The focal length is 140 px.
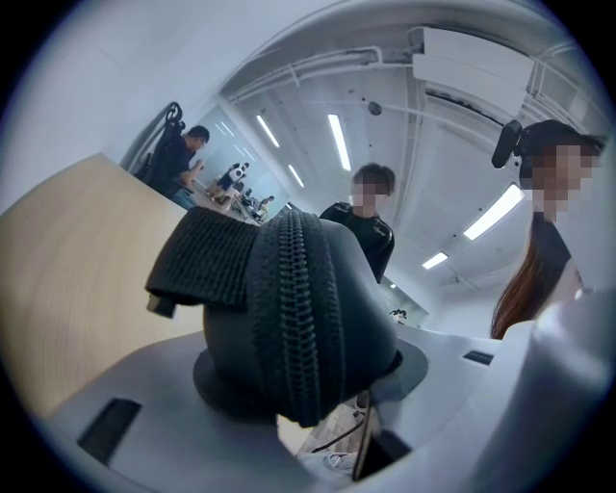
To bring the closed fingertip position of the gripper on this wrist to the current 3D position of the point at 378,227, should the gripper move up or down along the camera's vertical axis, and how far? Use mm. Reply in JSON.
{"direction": "up", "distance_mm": 131}

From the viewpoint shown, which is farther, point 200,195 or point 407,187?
point 200,195

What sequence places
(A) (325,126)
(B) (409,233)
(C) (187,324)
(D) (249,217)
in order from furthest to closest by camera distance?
(B) (409,233), (A) (325,126), (D) (249,217), (C) (187,324)

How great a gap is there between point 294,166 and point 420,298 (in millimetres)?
6539

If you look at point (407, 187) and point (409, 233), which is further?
point (409, 233)

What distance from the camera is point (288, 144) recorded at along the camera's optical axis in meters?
4.486

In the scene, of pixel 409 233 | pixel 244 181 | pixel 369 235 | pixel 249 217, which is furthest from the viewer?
pixel 244 181

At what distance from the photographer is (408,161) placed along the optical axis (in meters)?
2.038

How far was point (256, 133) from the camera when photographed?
3916mm

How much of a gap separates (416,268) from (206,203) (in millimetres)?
6253

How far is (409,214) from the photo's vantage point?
10.014 ft

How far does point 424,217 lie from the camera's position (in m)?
2.703

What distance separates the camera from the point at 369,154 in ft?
9.008

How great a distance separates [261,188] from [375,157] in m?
3.996

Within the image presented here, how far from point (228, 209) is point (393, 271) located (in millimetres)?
5762

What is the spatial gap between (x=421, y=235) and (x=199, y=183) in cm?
645.0

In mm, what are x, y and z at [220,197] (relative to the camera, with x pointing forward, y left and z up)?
(3924, 2659, 1393)

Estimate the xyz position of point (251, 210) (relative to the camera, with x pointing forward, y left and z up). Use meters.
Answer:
(2.559, 1.055, 0.619)

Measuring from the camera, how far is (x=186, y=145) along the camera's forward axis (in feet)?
2.818

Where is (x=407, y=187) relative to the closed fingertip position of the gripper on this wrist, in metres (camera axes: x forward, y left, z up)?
(2.369, -1.961, 1.182)

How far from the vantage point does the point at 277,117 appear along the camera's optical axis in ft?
11.748

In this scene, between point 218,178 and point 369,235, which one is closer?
point 369,235

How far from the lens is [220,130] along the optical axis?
3.263m

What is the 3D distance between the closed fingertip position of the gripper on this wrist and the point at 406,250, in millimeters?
4951

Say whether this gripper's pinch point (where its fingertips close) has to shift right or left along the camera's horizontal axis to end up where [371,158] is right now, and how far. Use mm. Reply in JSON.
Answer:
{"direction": "right", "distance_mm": 1362}

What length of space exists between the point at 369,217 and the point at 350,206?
111mm

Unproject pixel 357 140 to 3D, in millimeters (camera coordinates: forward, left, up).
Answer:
(2643, -1039, 2215)
